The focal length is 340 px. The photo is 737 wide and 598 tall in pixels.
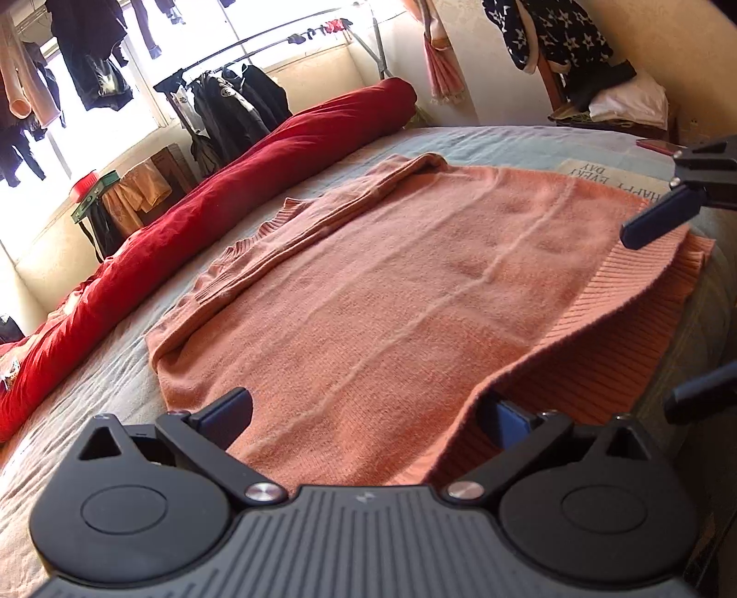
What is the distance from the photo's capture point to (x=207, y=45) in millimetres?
1704

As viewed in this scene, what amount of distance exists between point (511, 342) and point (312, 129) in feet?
2.575

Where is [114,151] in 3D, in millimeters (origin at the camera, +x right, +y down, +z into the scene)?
(-1706, -1088, 1695)

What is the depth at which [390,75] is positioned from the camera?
6.600ft

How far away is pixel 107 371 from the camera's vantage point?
460 mm

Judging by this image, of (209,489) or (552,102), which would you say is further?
(552,102)

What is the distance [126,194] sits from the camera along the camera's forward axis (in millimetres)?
1400

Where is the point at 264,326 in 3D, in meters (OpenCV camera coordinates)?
(-0.092, 0.015, 0.308)

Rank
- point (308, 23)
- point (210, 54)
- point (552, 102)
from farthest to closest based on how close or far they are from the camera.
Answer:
1. point (308, 23)
2. point (210, 54)
3. point (552, 102)

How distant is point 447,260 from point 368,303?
0.076 metres

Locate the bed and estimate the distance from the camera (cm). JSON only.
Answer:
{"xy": [506, 143], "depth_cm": 47.2}

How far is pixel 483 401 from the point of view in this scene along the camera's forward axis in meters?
0.124

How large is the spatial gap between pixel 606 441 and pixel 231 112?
169.5 centimetres

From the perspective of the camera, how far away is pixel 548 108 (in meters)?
1.211

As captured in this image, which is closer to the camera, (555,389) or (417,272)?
(555,389)

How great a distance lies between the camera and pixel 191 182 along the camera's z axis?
1672 millimetres

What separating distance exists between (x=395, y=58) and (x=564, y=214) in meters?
2.342

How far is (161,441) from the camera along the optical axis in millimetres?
78
